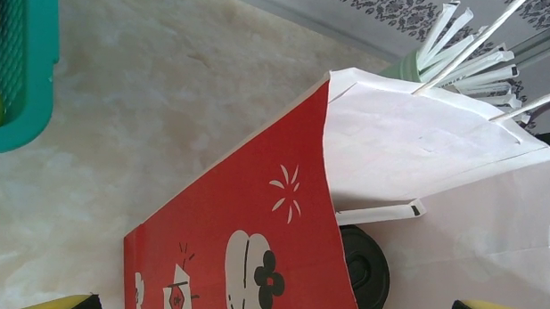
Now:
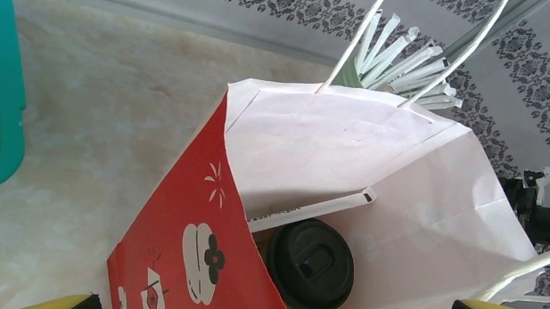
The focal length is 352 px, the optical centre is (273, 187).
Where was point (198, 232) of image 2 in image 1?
[249, 243]
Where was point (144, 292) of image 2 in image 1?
[168, 289]
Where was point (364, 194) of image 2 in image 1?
[411, 206]
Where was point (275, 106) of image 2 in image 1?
[362, 103]
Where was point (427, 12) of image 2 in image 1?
[491, 11]
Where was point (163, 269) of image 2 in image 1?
[195, 271]
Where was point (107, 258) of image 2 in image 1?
[124, 236]
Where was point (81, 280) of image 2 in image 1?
[95, 255]
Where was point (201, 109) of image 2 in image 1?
[239, 86]
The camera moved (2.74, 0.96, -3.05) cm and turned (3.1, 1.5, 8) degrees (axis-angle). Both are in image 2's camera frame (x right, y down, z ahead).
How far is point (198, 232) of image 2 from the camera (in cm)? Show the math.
Same point in image 1: (249, 243)
Lens distortion: small
Without the rotation = (249, 243) rotated by (-3.1, -1.5, -8) degrees = (249, 266)
Disparity in x = 249 - 198 = 51 px
Pixels from centre = 249 - 273 = -24 px
Depth = (focal length * move right - pixels from centre * move ahead) / disparity = (352 * 2.74 - (-24) * (-3.05)) / 51 = (964.48 - 73.2) / 51 = 891.28 / 51 = 17.5 cm
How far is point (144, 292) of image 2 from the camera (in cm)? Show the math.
Same point in image 1: (168, 289)
Lens distortion: small
Without the rotation = (168, 289) rotated by (-3.1, -1.5, -8) degrees = (173, 326)
Disparity in y = 326 - 292 = 34 px
Pixels from centre = 326 - 187 = 139 px
Depth = (focal length * move down - pixels from centre * move ahead) / disparity = (352 * 0.96 - 139 * (-3.05)) / 34 = (337.92 - (-423.95)) / 34 = 761.87 / 34 = 22.4 cm
